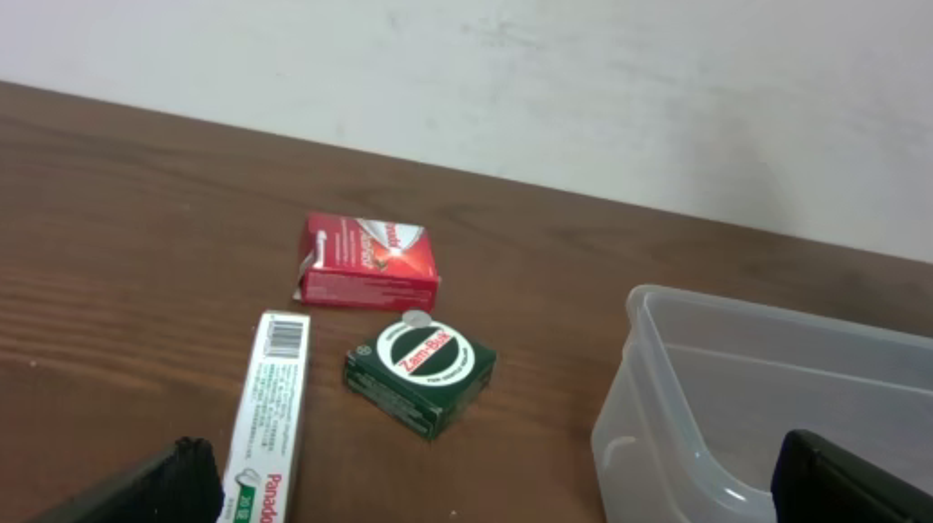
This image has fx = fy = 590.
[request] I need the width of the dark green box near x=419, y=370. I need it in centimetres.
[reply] 6.4
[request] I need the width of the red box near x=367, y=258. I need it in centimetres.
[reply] 8.8
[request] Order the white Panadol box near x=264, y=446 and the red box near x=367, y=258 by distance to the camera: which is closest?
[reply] white Panadol box
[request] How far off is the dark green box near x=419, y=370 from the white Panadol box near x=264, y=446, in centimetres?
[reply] 10.7
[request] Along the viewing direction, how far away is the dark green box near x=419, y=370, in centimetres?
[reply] 31.9
